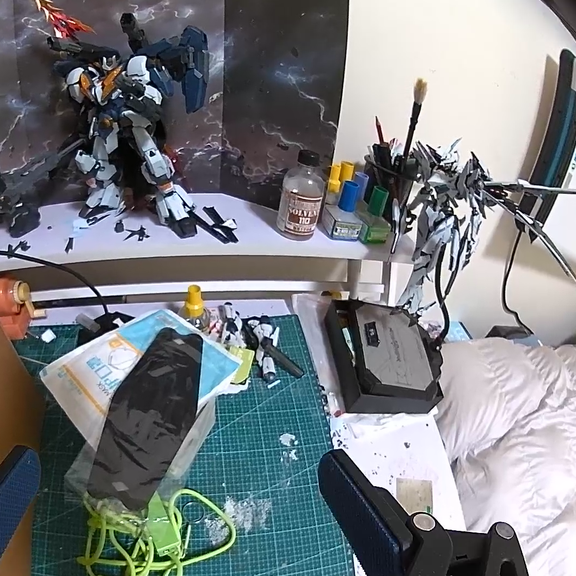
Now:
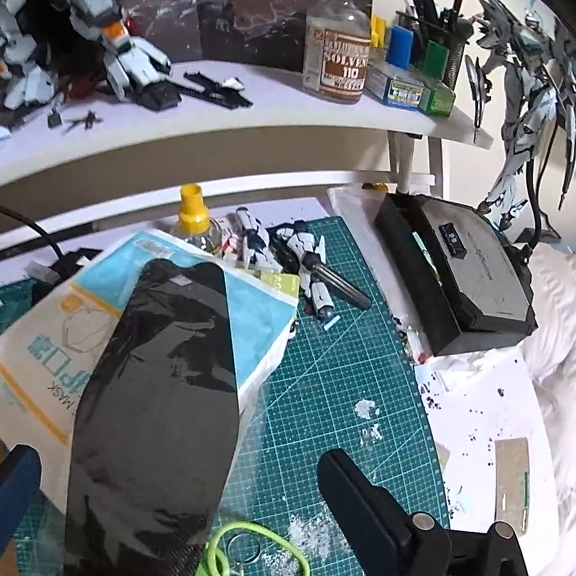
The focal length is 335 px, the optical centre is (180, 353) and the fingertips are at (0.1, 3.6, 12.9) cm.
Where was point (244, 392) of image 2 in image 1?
[201, 403]
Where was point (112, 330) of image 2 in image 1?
[137, 361]
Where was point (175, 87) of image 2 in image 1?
[195, 221]
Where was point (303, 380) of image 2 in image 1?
[247, 416]
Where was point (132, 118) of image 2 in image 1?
[167, 239]
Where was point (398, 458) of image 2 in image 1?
[308, 474]
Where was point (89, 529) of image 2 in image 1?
[104, 465]
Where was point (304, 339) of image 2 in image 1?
[252, 392]
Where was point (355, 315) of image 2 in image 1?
[291, 381]
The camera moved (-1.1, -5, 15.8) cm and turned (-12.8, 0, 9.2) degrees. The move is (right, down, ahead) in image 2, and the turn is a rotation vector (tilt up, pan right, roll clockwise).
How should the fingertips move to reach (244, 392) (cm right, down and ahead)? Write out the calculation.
Match in image 1: (201, 403)
Lens distortion: small
With the camera's turn undone = (201, 403) rotated by (12.8, 0, -9.2) degrees = (203, 324)
Shift in y = 324 - 392 = -68 px
Pixels from centre = 324 - 353 = -29 px
Depth = (focal length * move down - pixels from centre * move ahead) / shift = (335 * (-5) - (-29) * 15.8) / (-68) = (-1675 - (-458.2)) / (-68) = -1216.8 / (-68) = 17.9 cm
Right of the camera = (x - centre x) * depth / focal length = (244 - 180) * 17.9 / 335 = 3.4 cm
Down from the camera = (y - centre y) * depth / focal length = (392 - 353) * 17.9 / 335 = 2.1 cm
From the fingertips = (right, down, depth) - fingertips = (3.4, 2.1, 17.9) - (0.1, 3.6, 12.9) = (3.3, -1.5, 5.0) cm
Would closing now pinch that exact spot? no
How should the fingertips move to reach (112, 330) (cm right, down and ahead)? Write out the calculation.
Match in image 1: (137, 361)
Lens distortion: small
With the camera's turn undone = (137, 361) rotated by (12.8, 0, -9.2) degrees = (132, 293)
Shift in y = 293 - 330 = -37 px
Pixels from centre = 293 - 353 = -60 px
Depth = (focal length * move down - pixels from centre * move ahead) / shift = (335 * (-5) - (-60) * 15.8) / (-37) = (-1675 - (-948)) / (-37) = -727 / (-37) = 19.6 cm
Right of the camera = (x - centre x) * depth / focal length = (112 - 180) * 19.6 / 335 = -4.0 cm
Down from the camera = (y - centre y) * depth / focal length = (330 - 353) * 19.6 / 335 = -1.3 cm
From the fingertips = (right, down, depth) - fingertips = (-4.0, -1.3, 19.6) - (0.1, 3.6, 12.9) = (-4.1, -4.9, 6.7) cm
Would closing now pinch that exact spot? no
